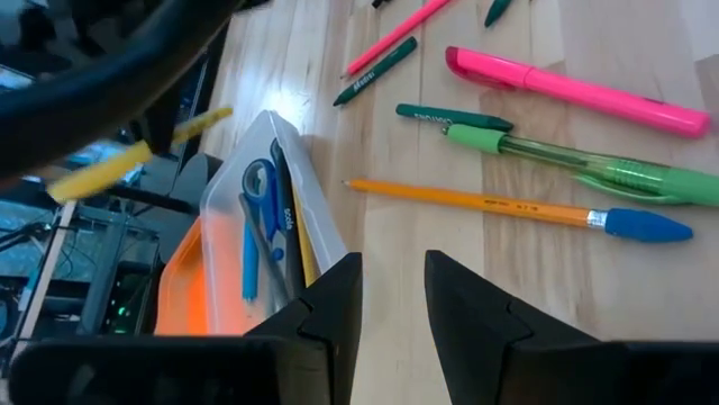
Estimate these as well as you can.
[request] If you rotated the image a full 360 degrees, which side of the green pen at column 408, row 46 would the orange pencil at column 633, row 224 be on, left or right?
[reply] right
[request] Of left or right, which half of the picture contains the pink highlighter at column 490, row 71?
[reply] right
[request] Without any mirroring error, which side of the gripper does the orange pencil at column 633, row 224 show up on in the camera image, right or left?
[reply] right
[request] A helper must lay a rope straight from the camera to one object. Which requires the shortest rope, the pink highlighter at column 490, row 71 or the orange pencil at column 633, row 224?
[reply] the orange pencil
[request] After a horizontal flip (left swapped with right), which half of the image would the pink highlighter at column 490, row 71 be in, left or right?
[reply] left
